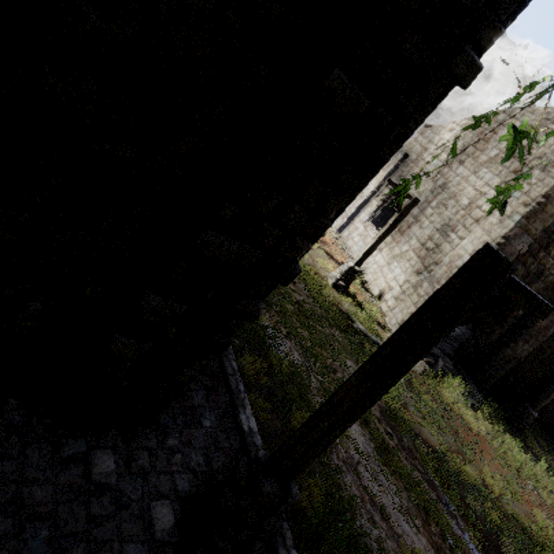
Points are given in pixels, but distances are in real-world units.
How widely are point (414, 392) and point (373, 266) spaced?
8098 mm

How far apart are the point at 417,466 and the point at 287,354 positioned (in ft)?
13.8

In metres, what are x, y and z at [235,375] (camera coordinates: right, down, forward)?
(-0.68, 1.70, 8.16)

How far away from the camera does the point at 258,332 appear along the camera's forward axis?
1139cm

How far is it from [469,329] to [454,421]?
1254 centimetres

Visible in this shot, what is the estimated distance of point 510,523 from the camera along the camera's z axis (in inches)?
464

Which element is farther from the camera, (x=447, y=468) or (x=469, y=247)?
(x=469, y=247)

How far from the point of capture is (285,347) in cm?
1138

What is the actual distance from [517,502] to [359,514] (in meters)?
7.54

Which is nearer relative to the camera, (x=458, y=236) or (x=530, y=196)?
(x=530, y=196)

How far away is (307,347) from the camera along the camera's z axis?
12.3m

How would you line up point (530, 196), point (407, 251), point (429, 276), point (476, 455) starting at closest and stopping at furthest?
point (476, 455) < point (530, 196) < point (429, 276) < point (407, 251)

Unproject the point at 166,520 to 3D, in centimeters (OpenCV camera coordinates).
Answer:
(-123, 280, 564)

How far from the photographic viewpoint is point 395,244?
20.6 m

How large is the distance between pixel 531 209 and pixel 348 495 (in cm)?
1166

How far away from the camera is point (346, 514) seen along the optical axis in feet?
28.2

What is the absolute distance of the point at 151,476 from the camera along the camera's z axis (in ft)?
19.6

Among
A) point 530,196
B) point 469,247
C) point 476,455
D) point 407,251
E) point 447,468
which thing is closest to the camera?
point 447,468

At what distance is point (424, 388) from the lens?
1506 centimetres

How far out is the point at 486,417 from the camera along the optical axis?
56.5 ft

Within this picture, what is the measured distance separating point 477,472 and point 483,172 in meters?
11.7

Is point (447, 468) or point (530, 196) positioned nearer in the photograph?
point (447, 468)

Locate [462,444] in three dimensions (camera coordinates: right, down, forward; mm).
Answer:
(5925, 5250, 13785)
